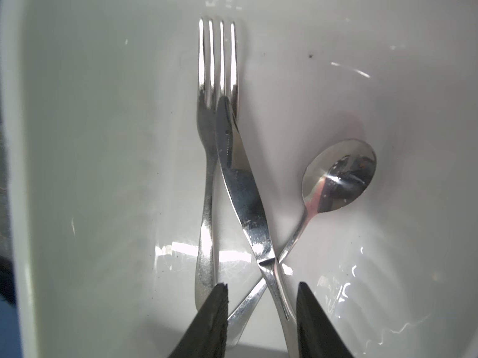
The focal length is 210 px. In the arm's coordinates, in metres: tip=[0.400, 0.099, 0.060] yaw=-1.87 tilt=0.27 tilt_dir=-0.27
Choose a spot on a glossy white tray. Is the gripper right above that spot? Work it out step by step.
Glossy white tray: pixel (96, 162)
Going straight down, the gripper lands at: (259, 250)
Gap right in the image ≈ -0.068 m
Gap up in the image ≈ 0.058 m
Image right, in the arm's axes = (cos(yaw), sin(yaw)) = (cos(-1.87), sin(-1.87)) = (-0.295, -0.956)
Image up, in the arm's axes = (-sin(yaw), cos(yaw)) = (0.956, -0.295)
Move = gap right × image right + gap up × image up = -0.068 × (-0.295, -0.956) + 0.058 × (0.956, -0.295) = (0.076, 0.048) m
New position = tip + move = (0.400, 0.099) + (0.076, 0.048) = (0.476, 0.147) m
Length of the move = √(0.076² + 0.048²) = 0.090 m
Lined up (within 0.02 m)? 0.090 ≥ 0.02, so no
